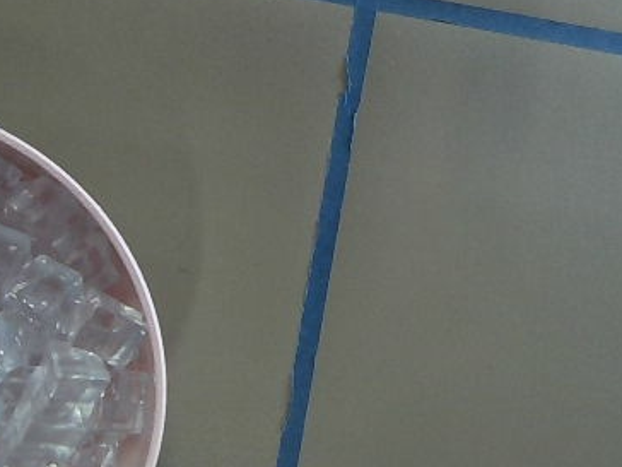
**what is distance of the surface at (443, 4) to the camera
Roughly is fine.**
approx. 14 in

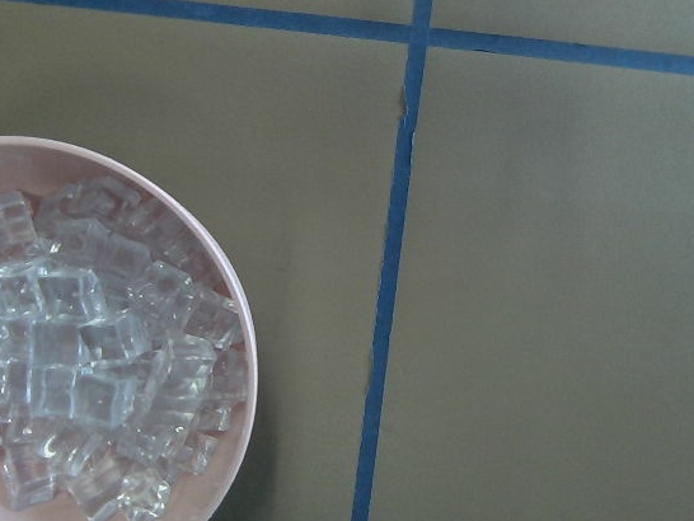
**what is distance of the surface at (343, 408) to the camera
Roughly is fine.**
approx. 14 in

